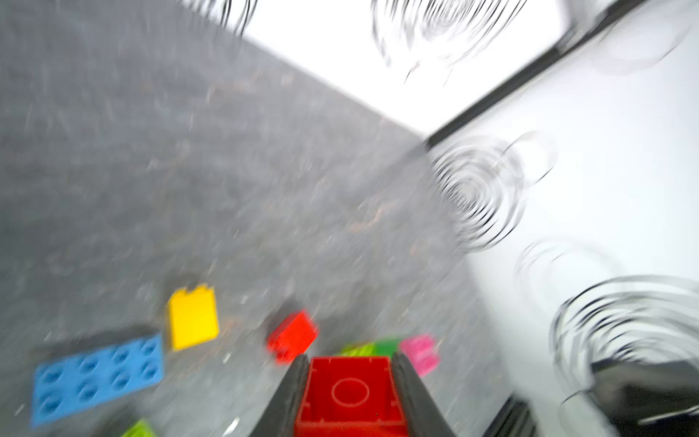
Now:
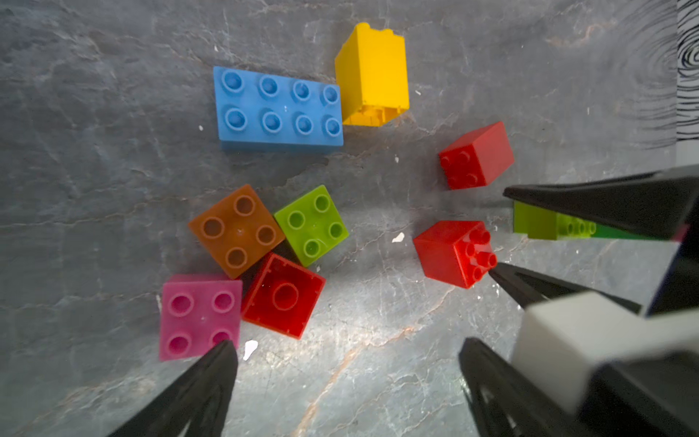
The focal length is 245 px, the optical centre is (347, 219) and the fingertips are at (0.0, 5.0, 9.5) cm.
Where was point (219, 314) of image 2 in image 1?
out of view
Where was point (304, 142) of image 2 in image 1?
[120, 395]
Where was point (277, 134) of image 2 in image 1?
[93, 399]
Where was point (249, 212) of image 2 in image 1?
out of view
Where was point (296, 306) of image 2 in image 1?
out of view
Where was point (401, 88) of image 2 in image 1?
[210, 323]
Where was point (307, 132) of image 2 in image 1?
[124, 385]
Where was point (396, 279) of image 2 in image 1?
out of view
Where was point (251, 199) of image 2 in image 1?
out of view
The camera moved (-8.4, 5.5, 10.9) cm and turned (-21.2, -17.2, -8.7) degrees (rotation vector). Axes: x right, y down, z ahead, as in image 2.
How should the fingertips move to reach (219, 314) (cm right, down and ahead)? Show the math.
Match in image 1: out of view, so can't triangulate
Estimated depth: about 11.3 cm
Right of the camera: about -5.9 cm
Down from the camera: about 4.1 cm
From the fingertips = (right, down, depth) - fingertips = (-5.9, 4.1, 11.3) - (0.0, 5.0, 9.5) = (-5.9, -0.9, 1.8) cm
Is that point where the fingertips would close? no
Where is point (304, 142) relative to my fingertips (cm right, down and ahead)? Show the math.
Match in image 1: (120, 395)
Lens distortion: small, but non-square pixels can throw off triangulation
Estimated depth: about 12.9 cm
Right of the camera: about -2.2 cm
Down from the camera: about -3.8 cm
From the fingertips = (right, down, depth) - fingertips = (-2.2, -3.8, 12.9) - (0.0, 5.0, 9.5) = (-2.2, -8.8, 3.4) cm
Is that point where the fingertips would close? no
